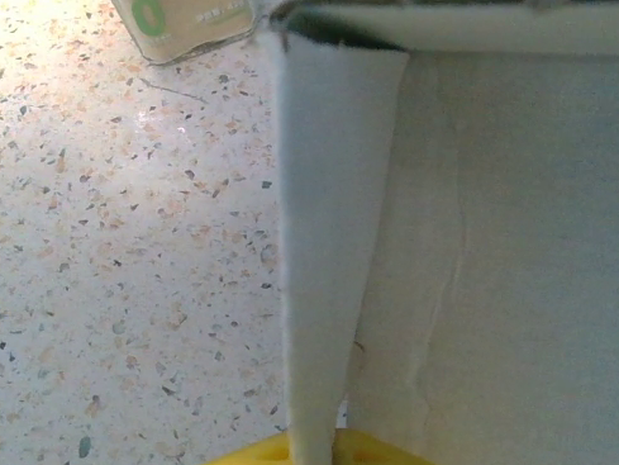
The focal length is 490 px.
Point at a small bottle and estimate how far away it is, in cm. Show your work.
Location: (176, 15)
Edge pixels: (122, 19), (253, 19)
Size in the image = 253 - 122 = 131 px
Real size ≈ 4.3 cm
Depth = focal length * real size / size in the image = 490 * 4.3 / 131 = 16.1 cm
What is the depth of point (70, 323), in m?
0.146
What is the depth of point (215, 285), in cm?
14.6
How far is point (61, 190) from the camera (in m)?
0.162
